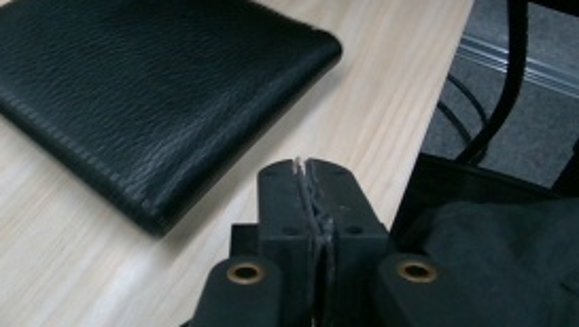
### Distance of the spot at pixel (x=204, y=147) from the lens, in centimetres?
Estimated at 14 cm.

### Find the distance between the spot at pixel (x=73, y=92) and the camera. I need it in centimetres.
Somewhere near 15 cm.

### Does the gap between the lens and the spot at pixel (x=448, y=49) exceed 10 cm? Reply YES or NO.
YES.

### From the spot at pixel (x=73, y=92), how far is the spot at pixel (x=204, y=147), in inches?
About 2 in.

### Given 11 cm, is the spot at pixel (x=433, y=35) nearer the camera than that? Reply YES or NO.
NO.

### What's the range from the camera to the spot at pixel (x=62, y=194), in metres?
Approximately 0.14 m.

